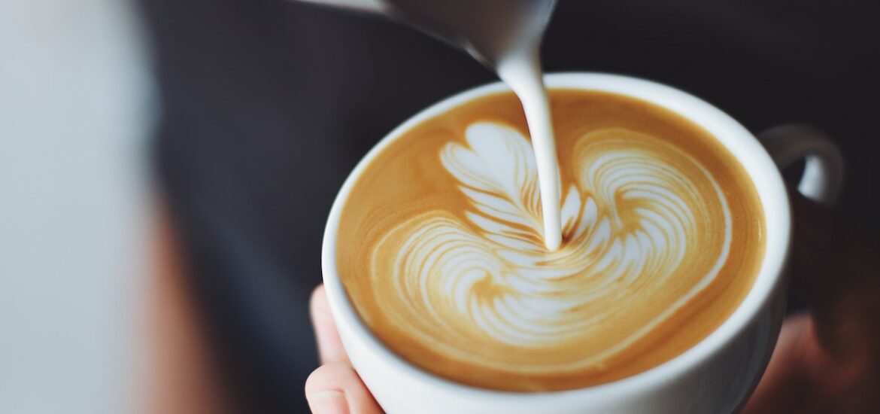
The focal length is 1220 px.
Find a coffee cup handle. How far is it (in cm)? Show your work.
Location: (815, 156)
Edge pixels: (775, 127), (839, 192)
Size in pixels = sqrt((839 - 775)**2 + (192 - 127)**2) = 91 px
Physical size ~ 2.3 cm
Distance from the camera = focal length * physical size / size in pixels = 1220 * 2.3 / 91 = 30.8 cm
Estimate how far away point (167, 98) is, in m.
0.424
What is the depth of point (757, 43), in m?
0.387
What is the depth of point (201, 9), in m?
0.418
